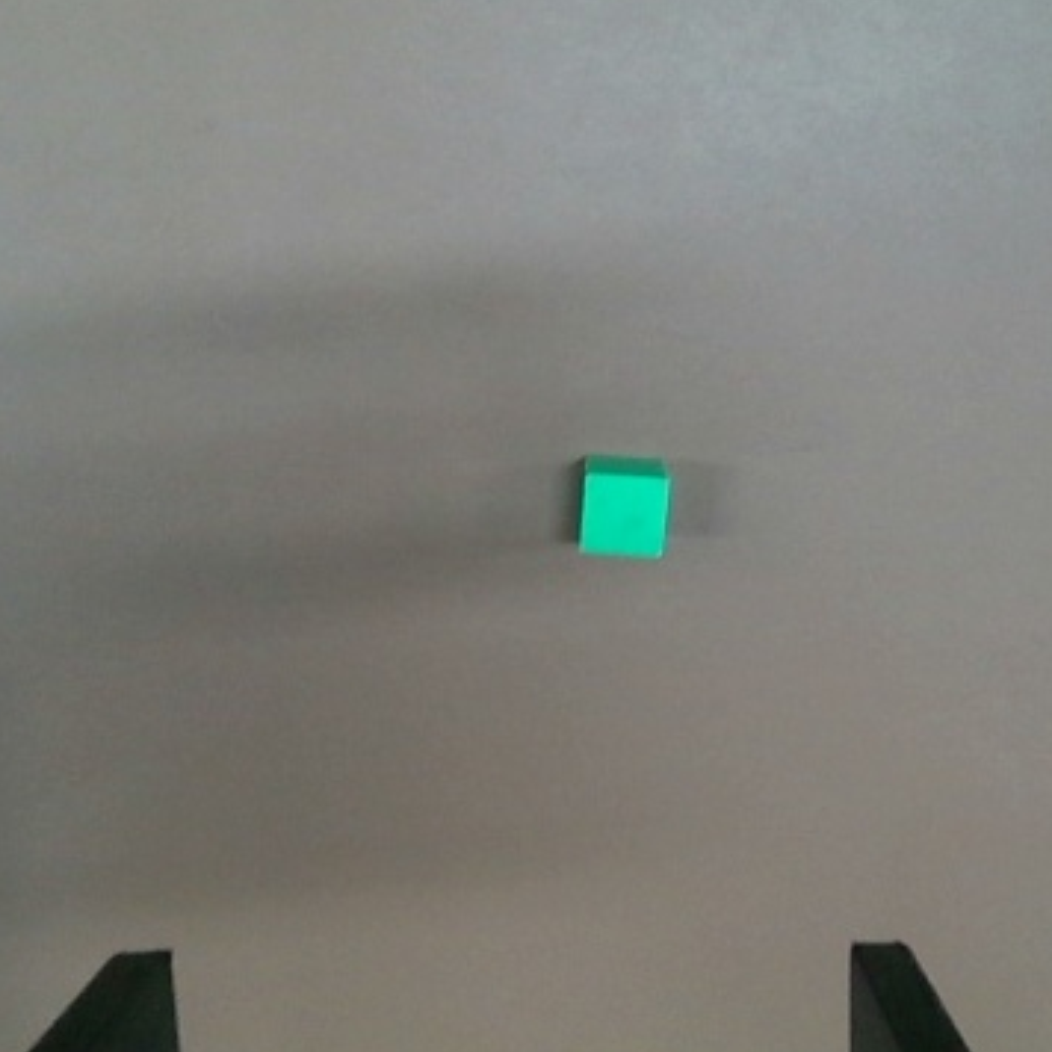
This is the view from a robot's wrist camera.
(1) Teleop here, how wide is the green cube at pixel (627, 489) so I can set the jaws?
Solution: 35 millimeters
